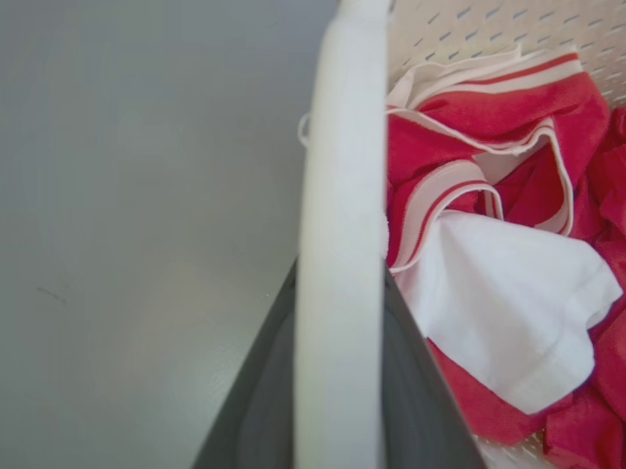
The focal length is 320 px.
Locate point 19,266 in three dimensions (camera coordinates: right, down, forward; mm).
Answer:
(-155, 17, 168)

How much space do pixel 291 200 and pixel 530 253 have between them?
0.122m

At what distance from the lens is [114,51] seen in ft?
0.532

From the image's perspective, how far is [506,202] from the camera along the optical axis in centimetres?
14.2

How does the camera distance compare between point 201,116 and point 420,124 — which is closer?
point 420,124

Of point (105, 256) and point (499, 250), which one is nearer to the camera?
point (499, 250)

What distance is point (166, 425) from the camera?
0.192 meters

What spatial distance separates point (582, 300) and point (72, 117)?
25.9cm

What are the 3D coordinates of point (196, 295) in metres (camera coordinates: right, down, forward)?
(-0.066, 0.035, 0.185)

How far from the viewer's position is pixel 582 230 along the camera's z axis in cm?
14.0

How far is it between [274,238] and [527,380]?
14.0cm

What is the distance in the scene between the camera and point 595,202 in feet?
0.464

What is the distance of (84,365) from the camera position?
18.0cm

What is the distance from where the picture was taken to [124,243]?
17.5 centimetres

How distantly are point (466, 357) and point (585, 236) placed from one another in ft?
0.263

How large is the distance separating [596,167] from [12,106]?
29.0 centimetres

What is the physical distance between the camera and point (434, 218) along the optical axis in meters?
0.124

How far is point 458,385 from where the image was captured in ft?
0.469

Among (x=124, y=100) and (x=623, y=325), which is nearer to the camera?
(x=623, y=325)

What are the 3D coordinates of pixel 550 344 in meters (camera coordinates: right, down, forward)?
(0.095, 0.045, 0.123)
